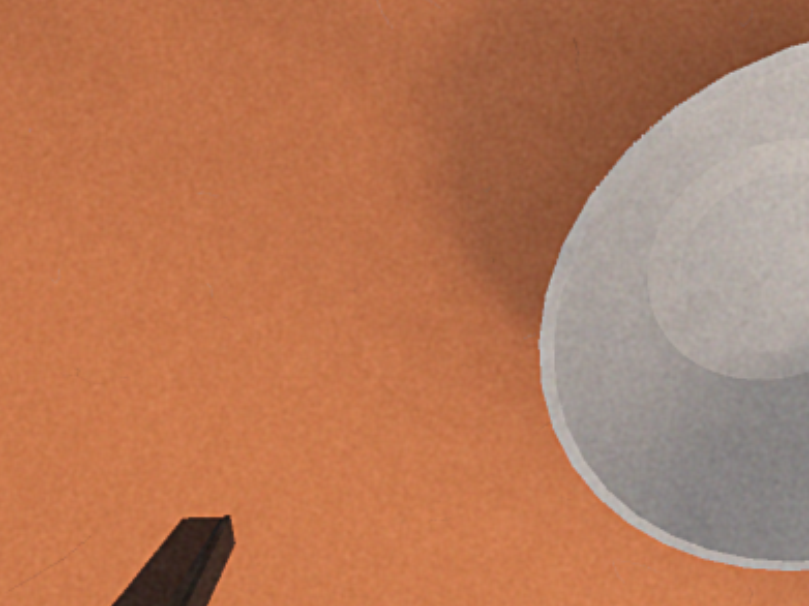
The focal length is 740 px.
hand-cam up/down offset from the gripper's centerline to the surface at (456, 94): up 4.7 centimetres
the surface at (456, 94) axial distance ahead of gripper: 9.3 centimetres
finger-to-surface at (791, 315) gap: 11.5 centimetres
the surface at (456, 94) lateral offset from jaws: left 1.6 centimetres
